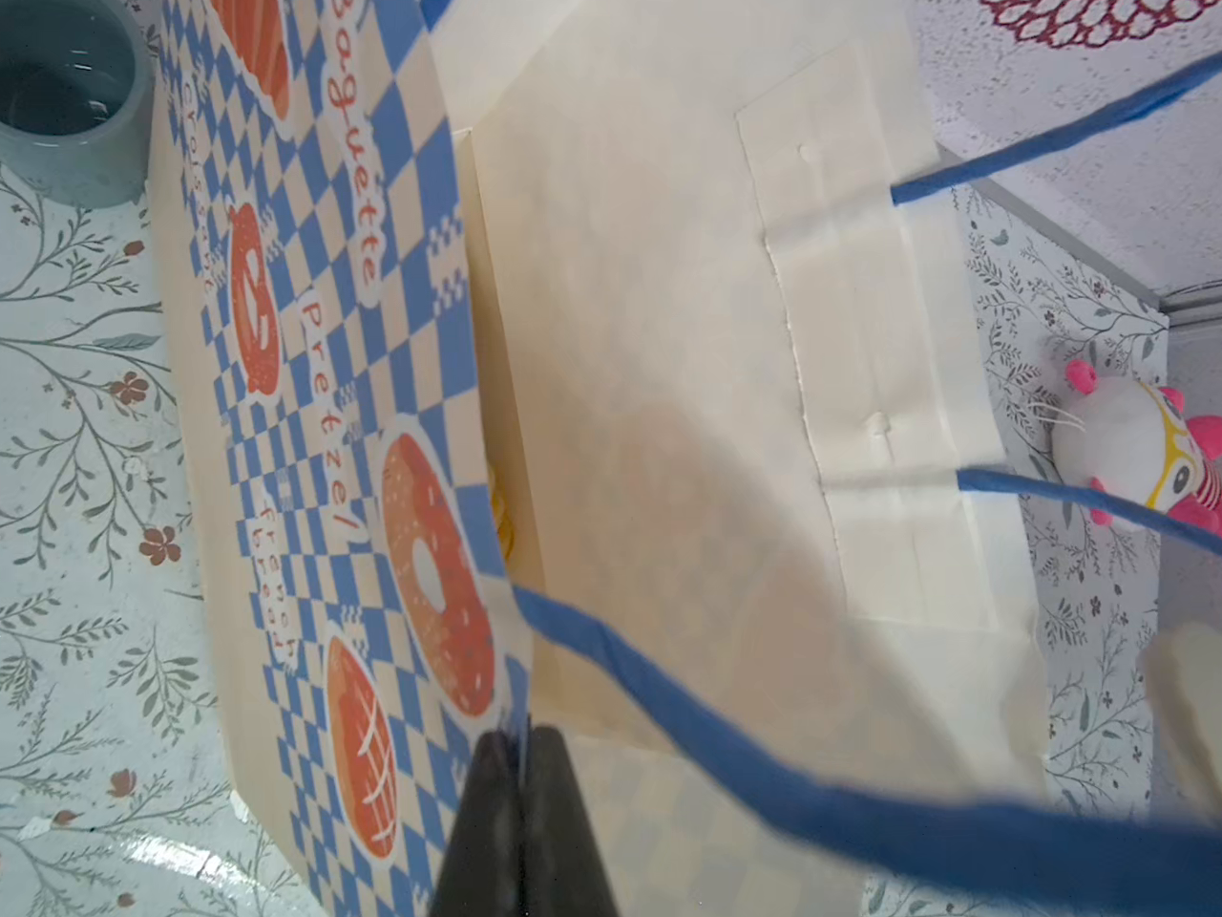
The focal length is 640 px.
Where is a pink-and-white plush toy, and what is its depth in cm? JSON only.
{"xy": [1129, 447], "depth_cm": 53.3}
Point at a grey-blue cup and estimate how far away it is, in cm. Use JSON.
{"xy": [41, 65], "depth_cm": 31.2}
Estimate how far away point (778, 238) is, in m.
0.176
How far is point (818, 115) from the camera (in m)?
0.161
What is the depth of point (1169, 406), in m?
0.547
